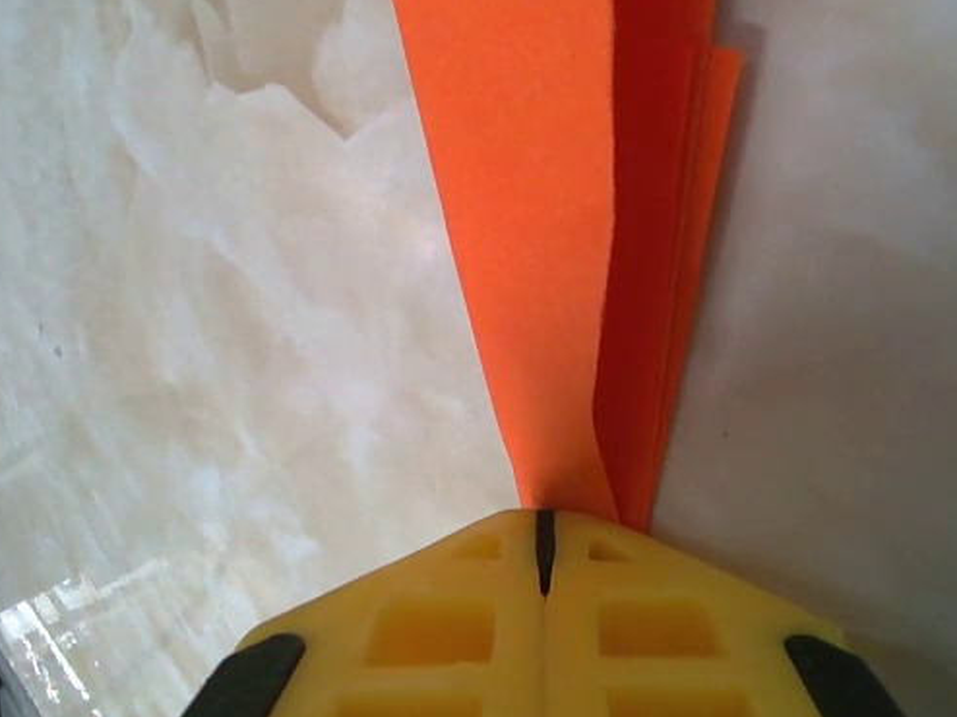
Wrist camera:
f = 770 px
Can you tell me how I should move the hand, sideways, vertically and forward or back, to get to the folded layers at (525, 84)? 3mm left; 55mm up; 10mm forward
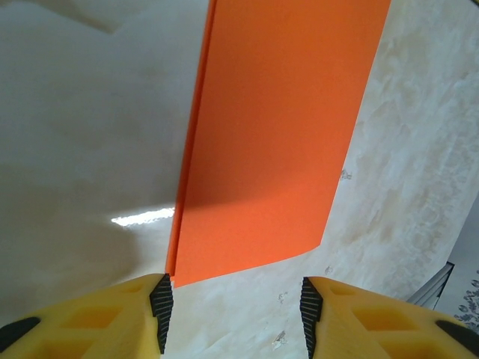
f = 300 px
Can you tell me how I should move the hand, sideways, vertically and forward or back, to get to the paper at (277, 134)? 16mm right; 37mm up; 47mm forward
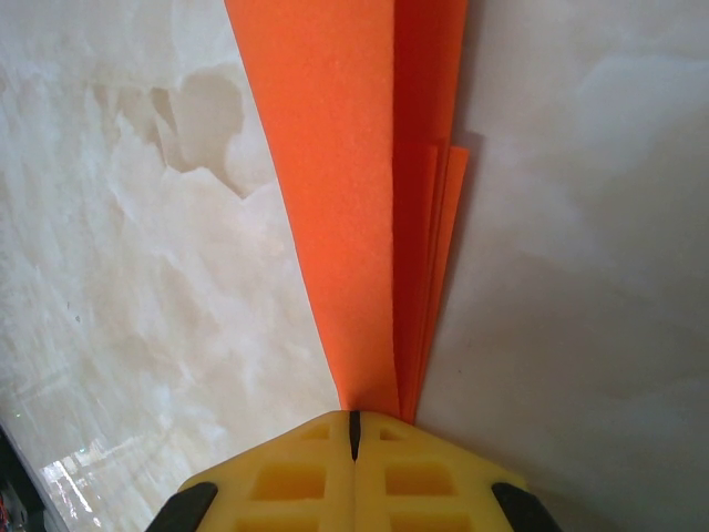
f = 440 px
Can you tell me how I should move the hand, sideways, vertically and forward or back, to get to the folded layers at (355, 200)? 1mm left; 50mm up; 7mm forward
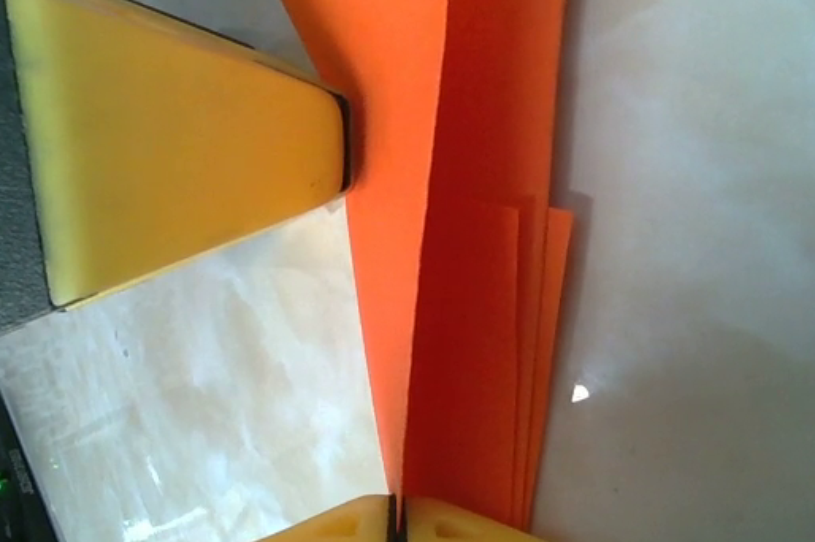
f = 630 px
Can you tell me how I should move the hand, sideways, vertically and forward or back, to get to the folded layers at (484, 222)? 10mm right; 47mm up; 3mm forward
